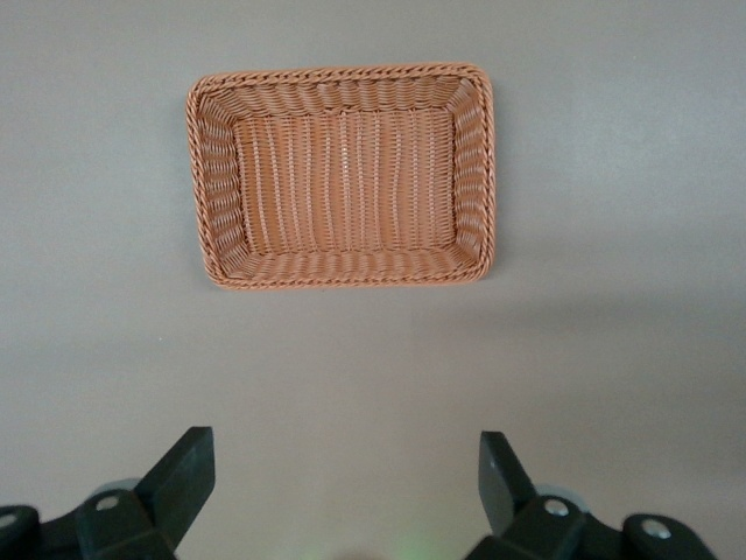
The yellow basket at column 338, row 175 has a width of 243 millimetres.
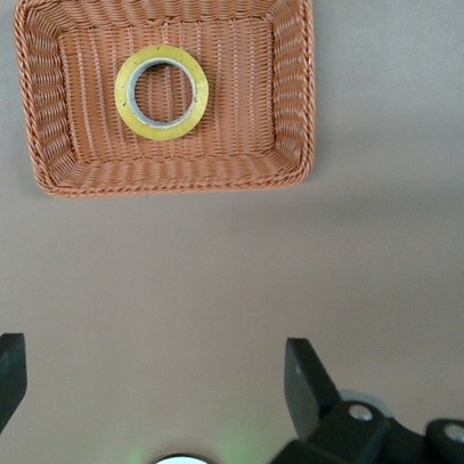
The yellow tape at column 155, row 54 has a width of 110 millimetres.
